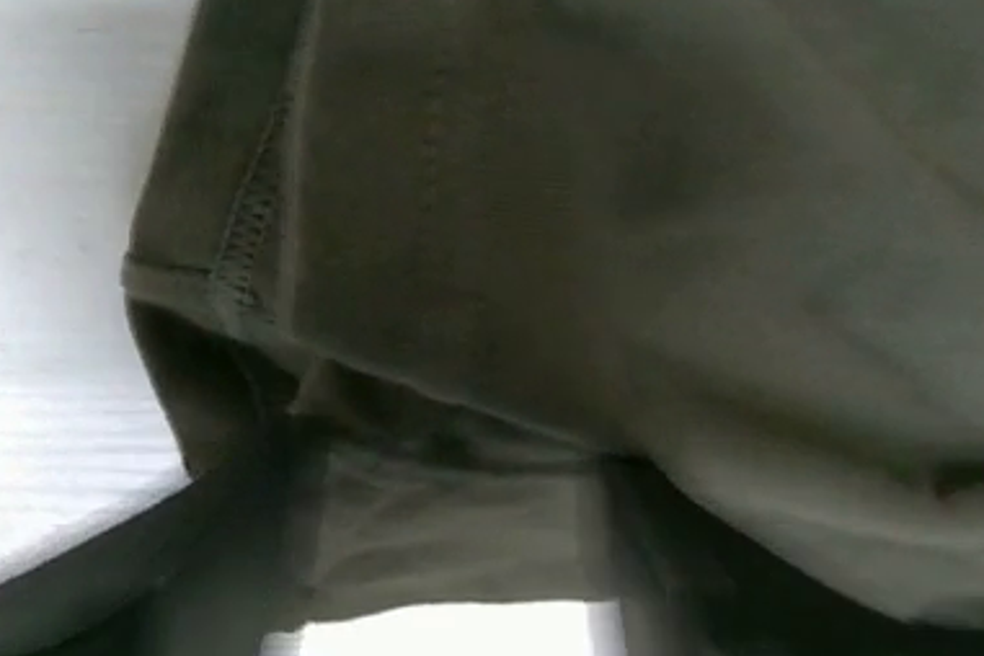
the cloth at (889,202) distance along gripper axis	1.4 centimeters.
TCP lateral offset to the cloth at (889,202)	5.8 centimeters right.
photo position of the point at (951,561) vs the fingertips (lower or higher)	Lower.
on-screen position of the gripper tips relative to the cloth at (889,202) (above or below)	Below.
